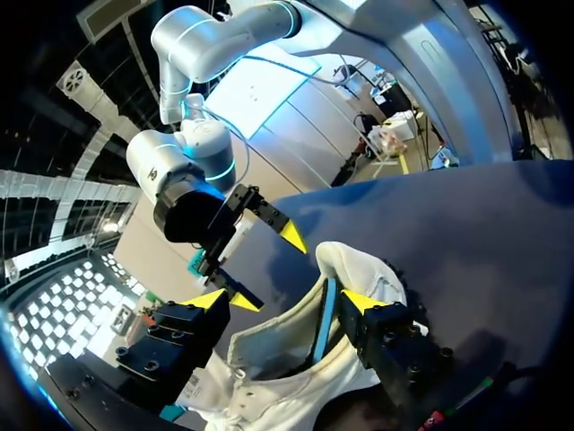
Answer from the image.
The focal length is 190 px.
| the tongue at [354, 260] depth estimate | 0.11m |
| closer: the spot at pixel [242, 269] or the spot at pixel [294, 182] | the spot at pixel [242, 269] |
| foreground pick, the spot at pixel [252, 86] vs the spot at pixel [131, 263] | the spot at pixel [252, 86] |
